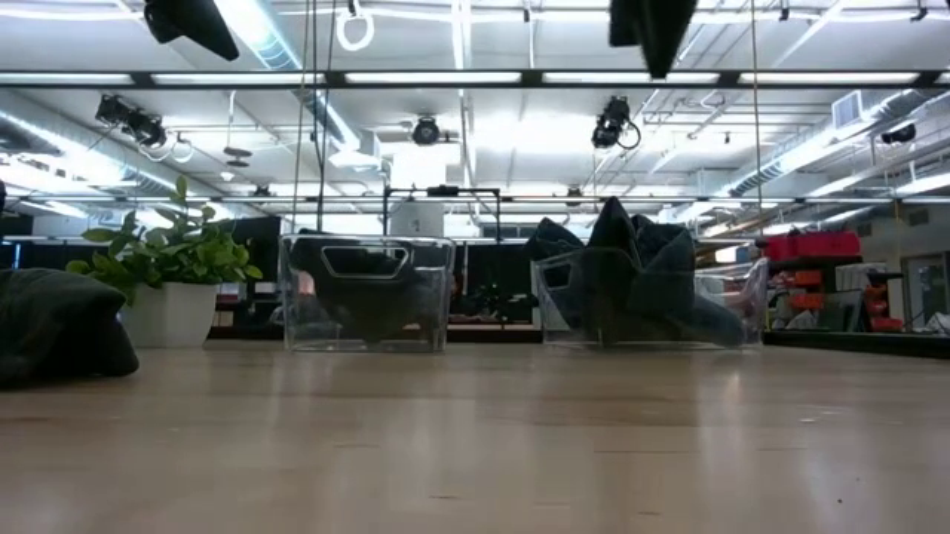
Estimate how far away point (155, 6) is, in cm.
41.1
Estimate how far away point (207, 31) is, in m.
0.41
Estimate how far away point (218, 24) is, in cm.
41.1
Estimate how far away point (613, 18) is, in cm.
37.7
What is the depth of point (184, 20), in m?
0.40
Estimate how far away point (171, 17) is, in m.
0.41
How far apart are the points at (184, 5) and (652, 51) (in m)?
0.37
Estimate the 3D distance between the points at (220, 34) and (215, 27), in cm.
0.6
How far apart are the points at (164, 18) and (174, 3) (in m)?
0.04
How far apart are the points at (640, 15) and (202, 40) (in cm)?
36.0
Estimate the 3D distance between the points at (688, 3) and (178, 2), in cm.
38.6
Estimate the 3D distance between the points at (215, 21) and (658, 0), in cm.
35.4
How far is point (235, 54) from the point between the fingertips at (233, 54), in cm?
0.2
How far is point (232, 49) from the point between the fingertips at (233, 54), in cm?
0.6
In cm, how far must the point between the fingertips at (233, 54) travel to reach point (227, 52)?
0.7
